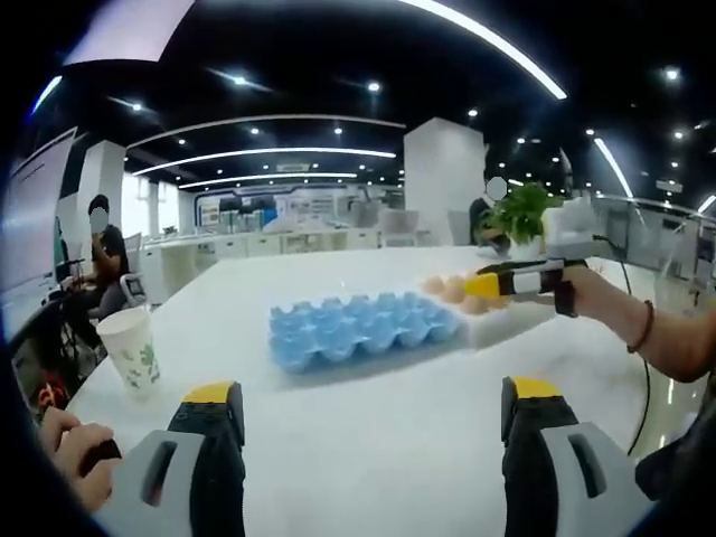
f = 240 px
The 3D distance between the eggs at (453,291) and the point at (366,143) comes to 5.22 metres.
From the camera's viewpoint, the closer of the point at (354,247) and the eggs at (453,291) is the eggs at (453,291).
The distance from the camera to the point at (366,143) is 4.72 metres.
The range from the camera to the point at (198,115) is 2.41 metres.
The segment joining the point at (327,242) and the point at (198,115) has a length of 3.08 metres.
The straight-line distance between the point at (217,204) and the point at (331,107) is 3.73 metres.
